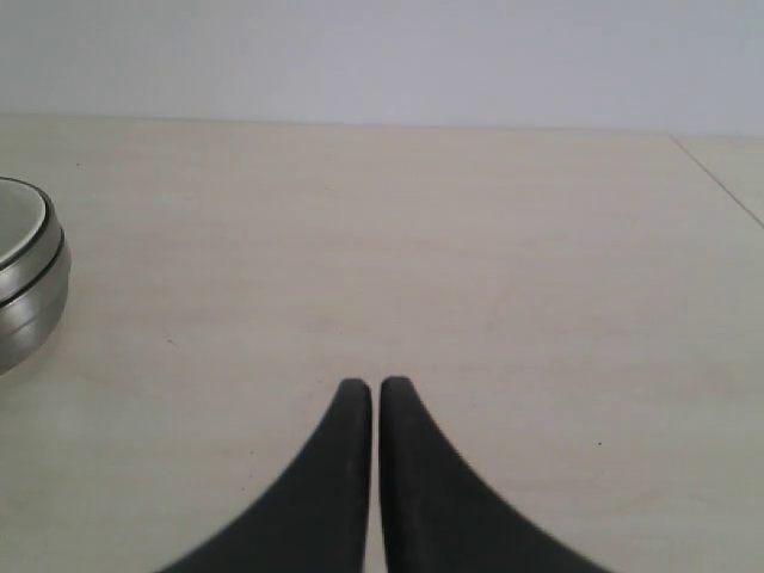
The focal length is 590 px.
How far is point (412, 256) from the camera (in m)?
0.45
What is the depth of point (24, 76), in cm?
61.1
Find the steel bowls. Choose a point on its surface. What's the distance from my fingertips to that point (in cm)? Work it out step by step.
Where the fingertips would meet: at (377, 418), depth ≈ 12.0 cm
Steel bowls: at (30, 300), depth ≈ 31.6 cm
Ahead = object depth − fingertip depth = 31.6 − 12.0 = 19.6 cm
Right of the fingertips ≈ -18.5 cm
Down from the fingertips ≈ -1.2 cm
Total distance = √(ahead² + right² + down²) = √(19.6² + (-18.5)² + (-1.2)²) = 27.0 cm
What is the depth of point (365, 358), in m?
0.36
